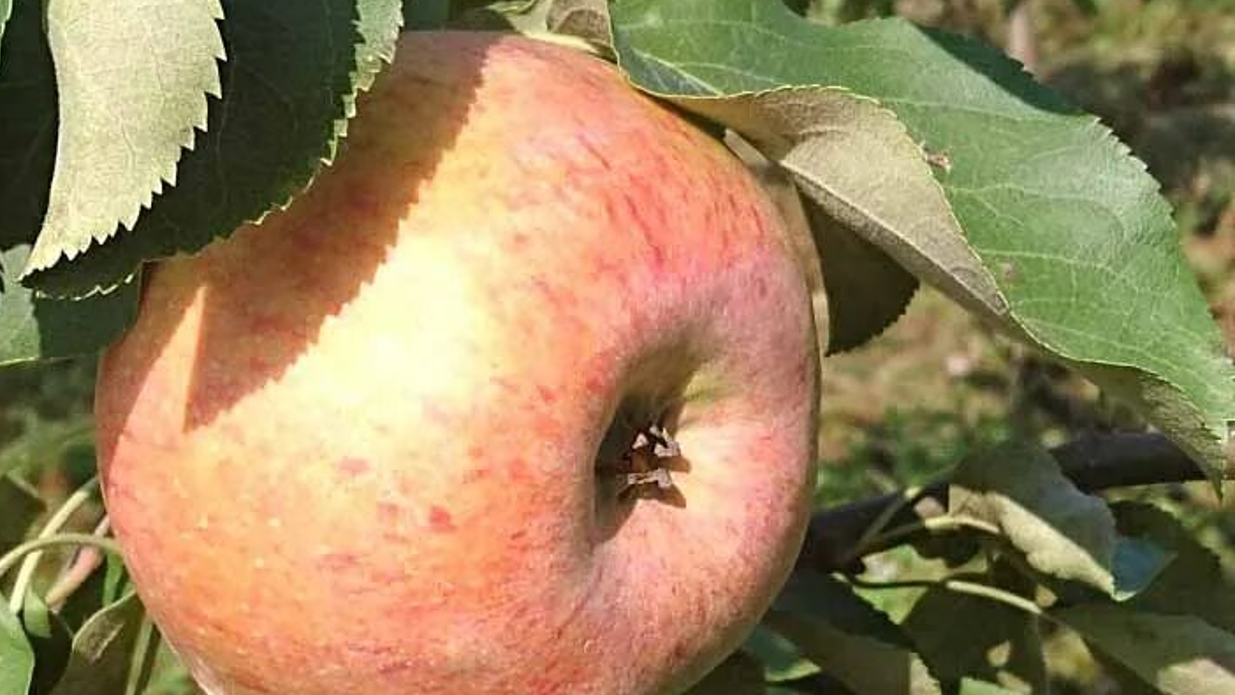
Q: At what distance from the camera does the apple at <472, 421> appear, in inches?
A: Approximately 12.6 in
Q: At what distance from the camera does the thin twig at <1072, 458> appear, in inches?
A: Approximately 17.2 in
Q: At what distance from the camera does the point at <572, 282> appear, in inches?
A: Approximately 12.8 in
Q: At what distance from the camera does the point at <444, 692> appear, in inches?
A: Approximately 13.0 in
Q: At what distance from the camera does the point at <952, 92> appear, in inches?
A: Approximately 14.1 in
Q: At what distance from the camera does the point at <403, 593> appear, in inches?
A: Approximately 12.7 in
